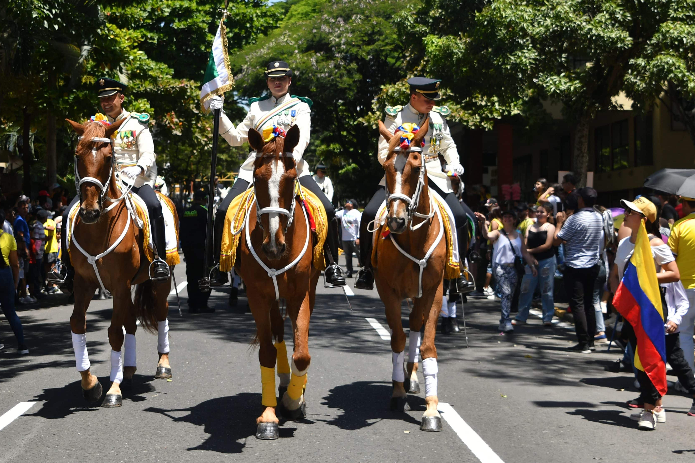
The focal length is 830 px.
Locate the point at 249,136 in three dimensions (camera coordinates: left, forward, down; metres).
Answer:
(0.80, 6.68, -0.77)

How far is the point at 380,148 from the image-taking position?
7.68 meters

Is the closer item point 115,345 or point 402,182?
point 402,182

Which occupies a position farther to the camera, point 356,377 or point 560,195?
point 560,195

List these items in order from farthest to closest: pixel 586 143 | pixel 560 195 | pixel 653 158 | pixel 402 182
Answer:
pixel 653 158
pixel 586 143
pixel 560 195
pixel 402 182

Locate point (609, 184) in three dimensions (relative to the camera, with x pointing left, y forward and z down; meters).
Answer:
(-11.30, 35.76, -2.05)

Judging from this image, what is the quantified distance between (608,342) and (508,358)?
1.97 metres

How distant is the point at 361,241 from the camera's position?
8621 millimetres

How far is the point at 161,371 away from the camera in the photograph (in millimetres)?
9359

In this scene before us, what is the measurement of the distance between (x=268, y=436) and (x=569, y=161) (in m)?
34.3

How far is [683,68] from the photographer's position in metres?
17.7

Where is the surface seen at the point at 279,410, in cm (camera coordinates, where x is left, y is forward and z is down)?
(63, 763, 165)

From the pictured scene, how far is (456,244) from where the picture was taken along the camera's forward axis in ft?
27.0

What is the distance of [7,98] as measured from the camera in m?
21.6

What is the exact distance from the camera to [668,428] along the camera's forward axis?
752 cm

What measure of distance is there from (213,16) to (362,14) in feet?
22.6

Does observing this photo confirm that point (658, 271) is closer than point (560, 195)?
Yes

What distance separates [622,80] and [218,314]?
11.4 meters

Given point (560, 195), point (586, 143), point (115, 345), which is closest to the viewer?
point (115, 345)

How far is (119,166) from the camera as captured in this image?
9.10 metres

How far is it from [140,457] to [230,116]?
1309 inches

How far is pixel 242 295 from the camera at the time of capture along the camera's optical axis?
18.4 metres

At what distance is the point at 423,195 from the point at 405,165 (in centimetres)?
59
